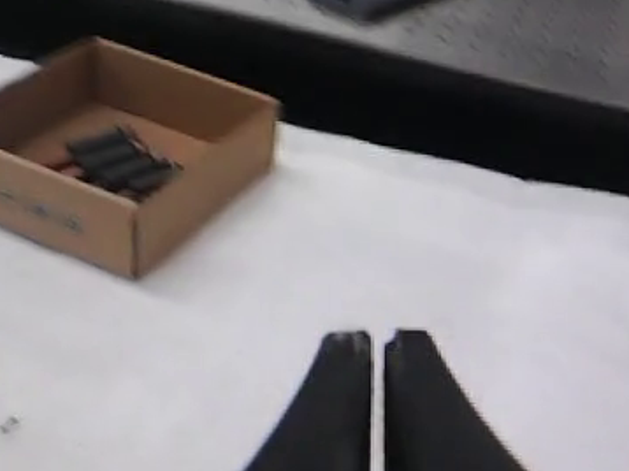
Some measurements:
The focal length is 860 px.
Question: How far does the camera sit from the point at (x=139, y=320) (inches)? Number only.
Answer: 17.7

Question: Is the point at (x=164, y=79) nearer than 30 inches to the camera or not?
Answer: yes

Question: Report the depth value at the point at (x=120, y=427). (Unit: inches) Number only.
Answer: 15.5

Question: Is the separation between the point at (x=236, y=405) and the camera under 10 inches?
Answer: no

